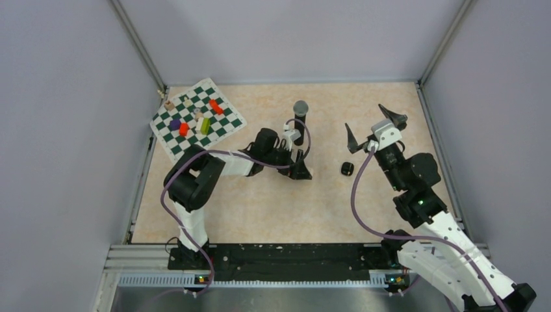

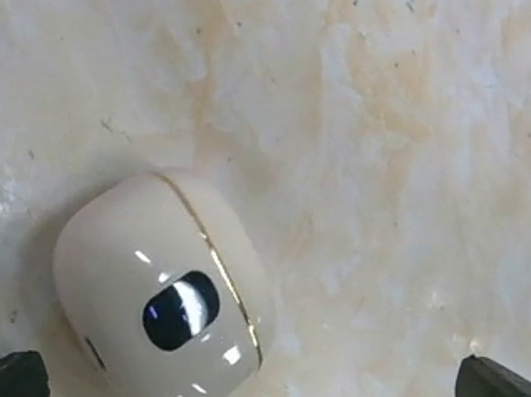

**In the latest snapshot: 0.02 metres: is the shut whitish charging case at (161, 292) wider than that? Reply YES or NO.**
YES.

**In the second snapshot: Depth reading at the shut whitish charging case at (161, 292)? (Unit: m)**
0.142 metres.

